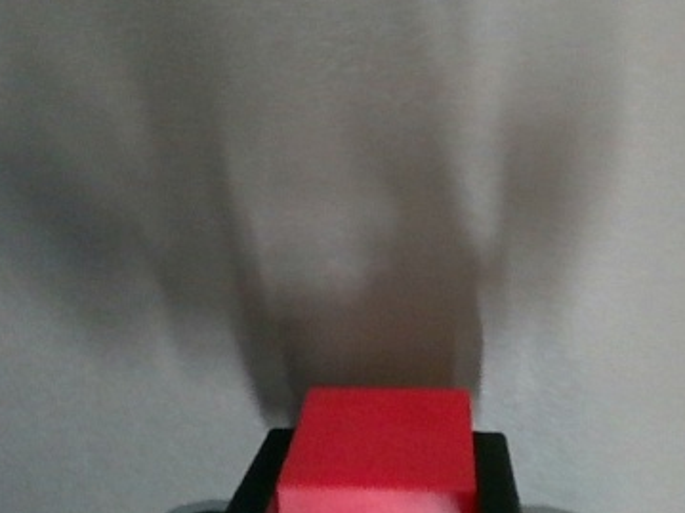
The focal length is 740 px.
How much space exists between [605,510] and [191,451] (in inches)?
3.95

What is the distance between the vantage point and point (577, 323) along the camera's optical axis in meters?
0.16

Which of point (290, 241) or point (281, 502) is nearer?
point (281, 502)

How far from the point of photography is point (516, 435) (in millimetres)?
171

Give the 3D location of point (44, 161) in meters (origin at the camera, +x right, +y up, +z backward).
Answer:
(-0.059, 0.019, -0.156)

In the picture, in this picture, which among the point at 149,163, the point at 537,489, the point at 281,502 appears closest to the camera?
the point at 281,502

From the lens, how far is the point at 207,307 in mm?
165

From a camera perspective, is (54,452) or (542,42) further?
(54,452)

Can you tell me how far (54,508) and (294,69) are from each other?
0.12m

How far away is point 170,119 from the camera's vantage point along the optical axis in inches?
5.92

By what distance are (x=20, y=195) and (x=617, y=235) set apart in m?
0.12

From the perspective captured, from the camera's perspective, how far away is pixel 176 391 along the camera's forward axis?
171 millimetres

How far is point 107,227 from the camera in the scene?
161mm

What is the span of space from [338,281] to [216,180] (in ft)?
0.11

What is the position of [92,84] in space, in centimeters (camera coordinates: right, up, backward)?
(-4.8, 3.3, -14.8)

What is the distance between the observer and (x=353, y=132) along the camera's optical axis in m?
0.15

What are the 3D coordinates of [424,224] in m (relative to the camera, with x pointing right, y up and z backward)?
(0.017, 0.007, -0.154)

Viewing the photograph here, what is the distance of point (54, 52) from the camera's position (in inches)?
5.76

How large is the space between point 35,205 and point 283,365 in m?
0.06

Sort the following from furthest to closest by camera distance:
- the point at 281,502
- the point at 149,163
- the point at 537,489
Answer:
the point at 537,489 > the point at 149,163 > the point at 281,502

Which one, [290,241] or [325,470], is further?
[290,241]

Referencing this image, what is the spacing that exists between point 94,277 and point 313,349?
0.05 meters

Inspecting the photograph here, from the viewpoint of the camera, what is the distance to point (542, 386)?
0.17m
